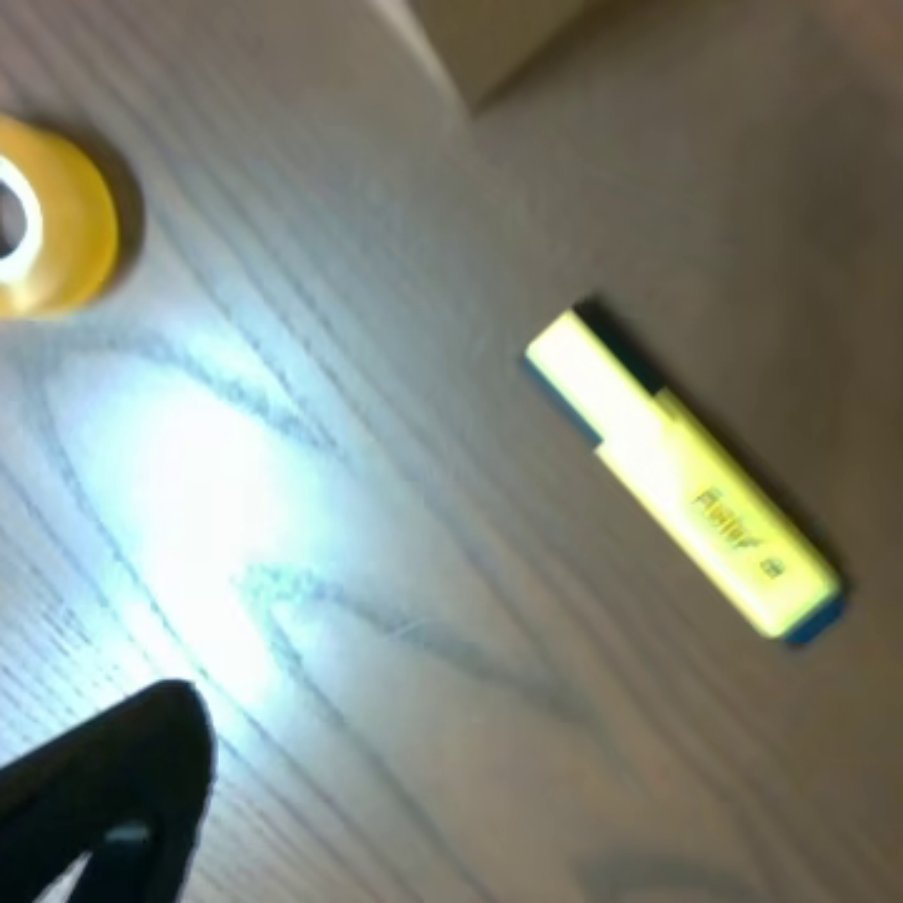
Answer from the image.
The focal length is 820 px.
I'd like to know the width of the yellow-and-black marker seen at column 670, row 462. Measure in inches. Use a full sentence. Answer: The true width of the yellow-and-black marker seen at column 670, row 462 is 1.0 inches.
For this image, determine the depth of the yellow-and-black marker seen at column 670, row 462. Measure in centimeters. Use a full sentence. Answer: The z-distance from the camera to the yellow-and-black marker seen at column 670, row 462 is 22.1 centimeters.
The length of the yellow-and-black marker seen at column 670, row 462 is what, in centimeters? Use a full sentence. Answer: The real-world length of the yellow-and-black marker seen at column 670, row 462 comes to approximately 11.4 centimeters.
